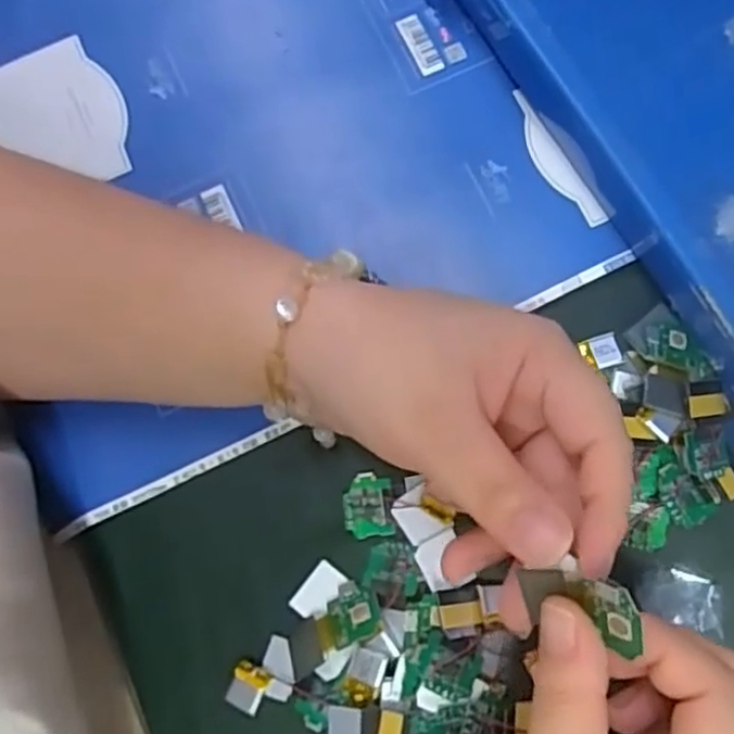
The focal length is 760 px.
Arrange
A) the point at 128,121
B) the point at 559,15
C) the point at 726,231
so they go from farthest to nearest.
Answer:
the point at 128,121 > the point at 559,15 > the point at 726,231

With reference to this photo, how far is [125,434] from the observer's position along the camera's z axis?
13.59 inches

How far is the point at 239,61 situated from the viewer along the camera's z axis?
0.37 m

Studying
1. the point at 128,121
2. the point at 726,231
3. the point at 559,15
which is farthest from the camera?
the point at 128,121

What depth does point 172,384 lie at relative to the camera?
299mm

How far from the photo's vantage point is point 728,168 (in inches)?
11.93

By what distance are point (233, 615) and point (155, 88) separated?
9.51 inches

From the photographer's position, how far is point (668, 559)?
0.959ft

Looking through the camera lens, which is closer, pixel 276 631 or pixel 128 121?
pixel 276 631

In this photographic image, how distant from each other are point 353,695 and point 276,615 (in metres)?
0.04

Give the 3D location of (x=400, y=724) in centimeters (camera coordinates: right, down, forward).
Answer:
(1.5, 13.0, 28.5)

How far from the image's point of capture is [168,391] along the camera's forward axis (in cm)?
30.4

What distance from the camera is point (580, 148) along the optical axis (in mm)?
331

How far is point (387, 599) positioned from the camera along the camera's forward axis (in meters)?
0.31

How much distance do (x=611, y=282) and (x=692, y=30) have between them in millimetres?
125

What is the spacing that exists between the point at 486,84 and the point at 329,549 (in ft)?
0.71

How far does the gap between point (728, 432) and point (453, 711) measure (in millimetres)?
151

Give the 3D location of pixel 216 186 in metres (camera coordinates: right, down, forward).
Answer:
(-0.064, -0.082, 0.359)

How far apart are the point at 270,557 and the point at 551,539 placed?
0.15m

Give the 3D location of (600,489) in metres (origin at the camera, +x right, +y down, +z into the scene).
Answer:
(0.068, 0.035, 0.211)

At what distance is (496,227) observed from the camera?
330 millimetres

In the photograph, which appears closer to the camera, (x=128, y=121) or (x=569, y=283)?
(x=569, y=283)
